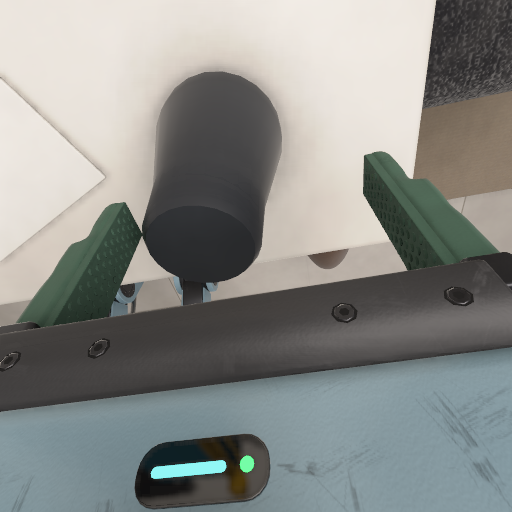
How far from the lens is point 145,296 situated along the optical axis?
57.23 inches

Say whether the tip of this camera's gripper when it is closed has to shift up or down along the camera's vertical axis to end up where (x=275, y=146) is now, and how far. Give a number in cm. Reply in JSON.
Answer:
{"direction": "up", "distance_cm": 3.8}

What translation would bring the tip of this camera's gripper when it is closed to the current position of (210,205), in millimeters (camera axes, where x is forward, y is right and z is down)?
(-22, -13, 7)

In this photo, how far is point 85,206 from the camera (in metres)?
0.26

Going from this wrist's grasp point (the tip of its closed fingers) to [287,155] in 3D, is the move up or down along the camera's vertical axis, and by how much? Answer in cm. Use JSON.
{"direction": "up", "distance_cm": 4.7}

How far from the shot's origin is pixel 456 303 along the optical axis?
57 millimetres

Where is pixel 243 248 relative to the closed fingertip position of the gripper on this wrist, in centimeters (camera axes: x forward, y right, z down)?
(-0.5, 0.0, 2.4)

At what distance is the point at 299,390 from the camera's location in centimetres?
5.0

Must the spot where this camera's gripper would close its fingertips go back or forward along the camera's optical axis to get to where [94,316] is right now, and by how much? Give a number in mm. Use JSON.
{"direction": "back", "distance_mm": 38}

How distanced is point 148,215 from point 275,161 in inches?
3.50

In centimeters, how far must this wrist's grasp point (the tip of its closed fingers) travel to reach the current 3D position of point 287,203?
11.7

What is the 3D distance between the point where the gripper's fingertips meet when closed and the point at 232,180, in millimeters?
12

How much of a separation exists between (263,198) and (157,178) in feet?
0.17

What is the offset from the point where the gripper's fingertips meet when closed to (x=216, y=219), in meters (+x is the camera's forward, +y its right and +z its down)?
(-0.018, -0.011, 0.013)

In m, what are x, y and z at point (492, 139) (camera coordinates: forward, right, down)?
(1.004, 0.754, -0.371)

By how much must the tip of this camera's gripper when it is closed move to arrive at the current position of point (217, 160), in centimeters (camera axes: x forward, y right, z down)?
(-0.5, -1.2, -1.6)

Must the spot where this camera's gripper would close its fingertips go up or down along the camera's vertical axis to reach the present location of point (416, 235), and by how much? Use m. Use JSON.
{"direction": "down", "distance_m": 0.022}

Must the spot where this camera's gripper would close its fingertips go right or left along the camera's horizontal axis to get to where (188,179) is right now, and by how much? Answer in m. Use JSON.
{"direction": "left", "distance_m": 0.023}

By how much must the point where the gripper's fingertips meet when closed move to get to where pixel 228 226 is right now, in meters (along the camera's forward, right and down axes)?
(-0.015, -0.006, 0.015)

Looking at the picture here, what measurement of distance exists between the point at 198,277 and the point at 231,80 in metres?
0.12
